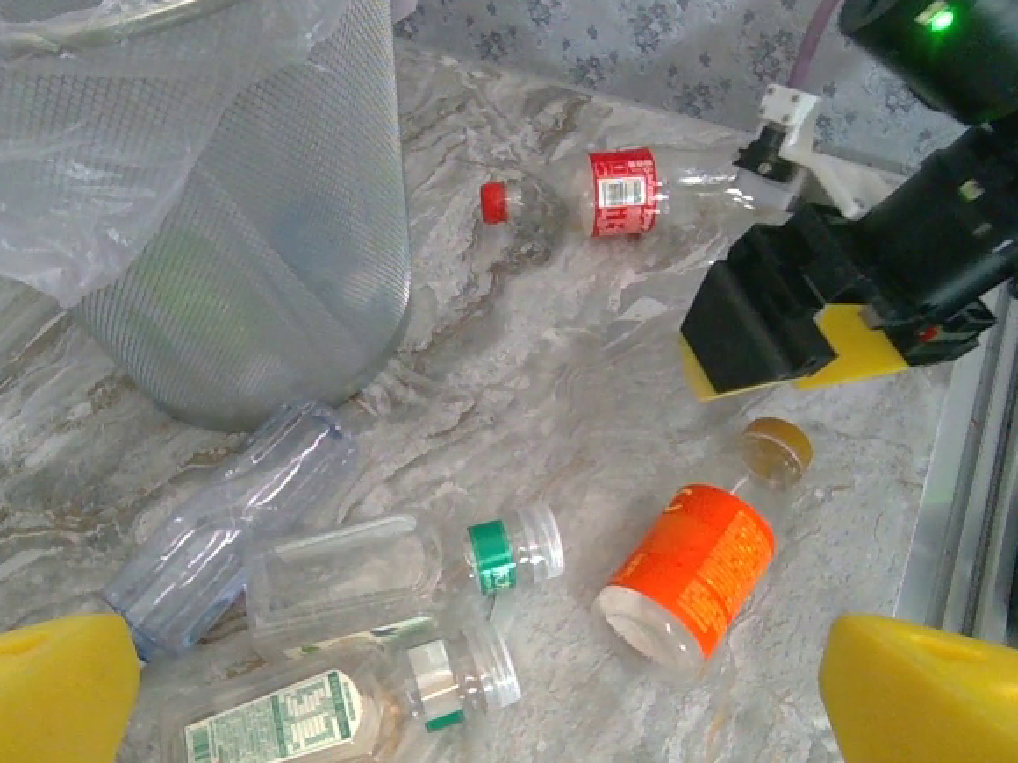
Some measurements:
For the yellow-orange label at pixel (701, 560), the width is 0.05m.
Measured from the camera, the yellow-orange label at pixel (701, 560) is 0.33m away.
